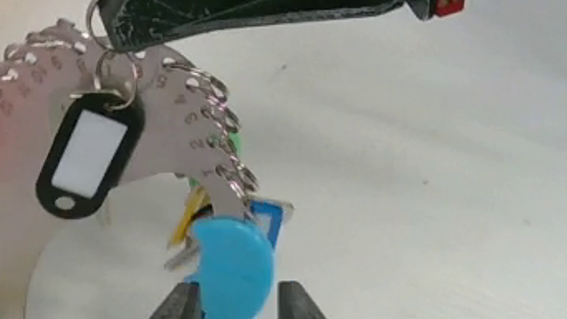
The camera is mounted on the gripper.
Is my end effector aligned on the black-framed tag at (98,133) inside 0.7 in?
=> nope
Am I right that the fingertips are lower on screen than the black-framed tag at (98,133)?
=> yep
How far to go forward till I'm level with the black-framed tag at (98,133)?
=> 2.4 in
